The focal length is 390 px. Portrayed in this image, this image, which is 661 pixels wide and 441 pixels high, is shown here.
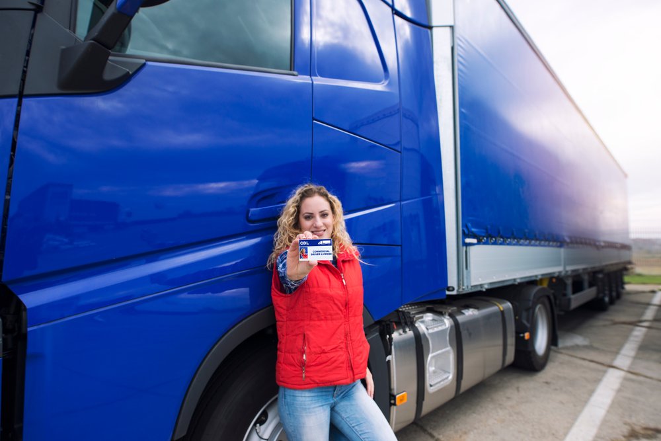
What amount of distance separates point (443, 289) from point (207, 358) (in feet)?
5.99

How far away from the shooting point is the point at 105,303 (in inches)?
51.2

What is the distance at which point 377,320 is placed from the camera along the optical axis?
7.37 feet

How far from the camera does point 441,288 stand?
2.78m

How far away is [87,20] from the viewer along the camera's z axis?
4.59 ft

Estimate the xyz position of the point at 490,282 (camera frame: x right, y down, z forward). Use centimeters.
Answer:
(144, 56, 356)

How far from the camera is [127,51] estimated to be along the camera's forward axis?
4.80ft

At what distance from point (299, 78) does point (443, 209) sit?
4.75ft

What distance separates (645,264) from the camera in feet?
85.5

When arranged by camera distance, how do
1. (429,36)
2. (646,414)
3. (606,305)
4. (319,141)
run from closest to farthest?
1. (319,141)
2. (429,36)
3. (646,414)
4. (606,305)

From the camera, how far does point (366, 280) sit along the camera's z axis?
82.6 inches

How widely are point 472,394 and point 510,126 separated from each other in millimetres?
2818

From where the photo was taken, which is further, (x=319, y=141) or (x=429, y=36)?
(x=429, y=36)

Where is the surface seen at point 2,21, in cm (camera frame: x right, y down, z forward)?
(-104, -63, 125)

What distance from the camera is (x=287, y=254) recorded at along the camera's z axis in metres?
1.54

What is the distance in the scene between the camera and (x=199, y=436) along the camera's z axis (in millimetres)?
1614

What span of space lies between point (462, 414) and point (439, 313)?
106cm

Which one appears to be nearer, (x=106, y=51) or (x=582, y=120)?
(x=106, y=51)

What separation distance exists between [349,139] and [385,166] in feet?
1.04

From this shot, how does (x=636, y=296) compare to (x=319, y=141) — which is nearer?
(x=319, y=141)

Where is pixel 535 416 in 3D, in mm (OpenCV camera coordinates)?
(1821, 1741, 3514)

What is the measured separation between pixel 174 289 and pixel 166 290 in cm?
3

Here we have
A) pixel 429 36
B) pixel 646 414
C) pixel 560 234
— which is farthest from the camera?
pixel 560 234
